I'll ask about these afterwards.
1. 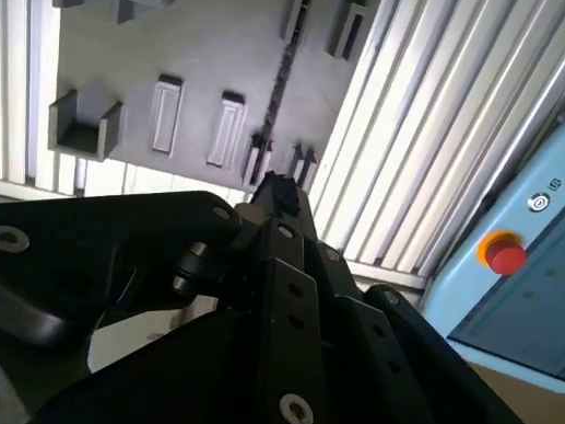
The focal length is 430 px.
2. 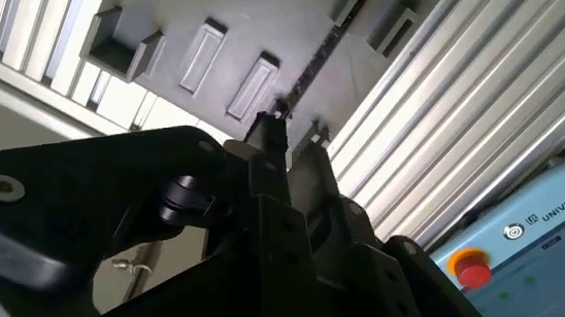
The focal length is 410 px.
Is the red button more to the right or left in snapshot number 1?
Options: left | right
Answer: right
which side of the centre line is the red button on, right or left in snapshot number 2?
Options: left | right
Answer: right
